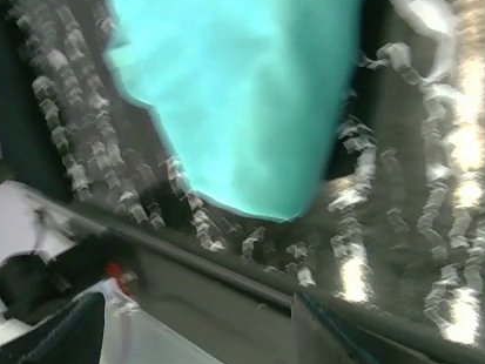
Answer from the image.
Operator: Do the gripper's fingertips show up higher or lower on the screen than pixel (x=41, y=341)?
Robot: higher
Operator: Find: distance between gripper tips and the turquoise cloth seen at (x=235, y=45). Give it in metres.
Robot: 0.128
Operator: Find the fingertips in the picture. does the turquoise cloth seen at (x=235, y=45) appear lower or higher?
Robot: higher
